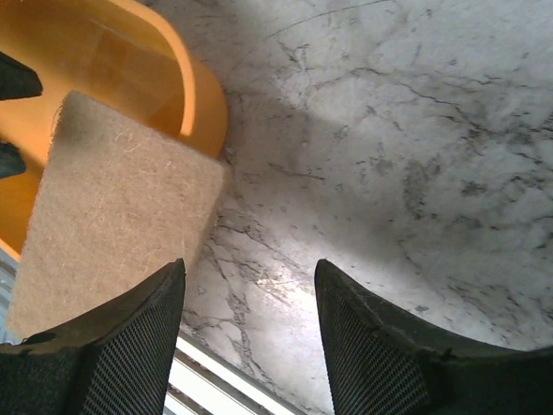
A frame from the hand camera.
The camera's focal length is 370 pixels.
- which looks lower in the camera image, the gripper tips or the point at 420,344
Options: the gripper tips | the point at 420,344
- the point at 420,344
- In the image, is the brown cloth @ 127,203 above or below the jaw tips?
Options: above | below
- above
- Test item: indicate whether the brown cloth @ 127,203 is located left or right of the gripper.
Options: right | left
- left
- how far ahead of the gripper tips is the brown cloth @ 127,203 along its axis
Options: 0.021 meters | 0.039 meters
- 0.039 meters
